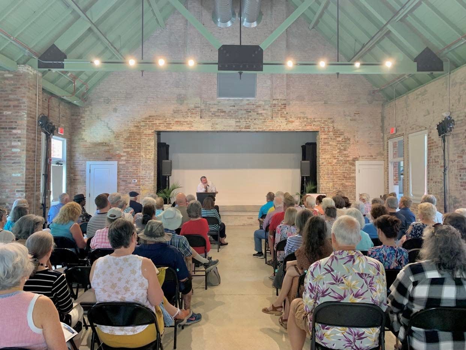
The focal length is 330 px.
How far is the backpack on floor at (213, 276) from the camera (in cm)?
479.3
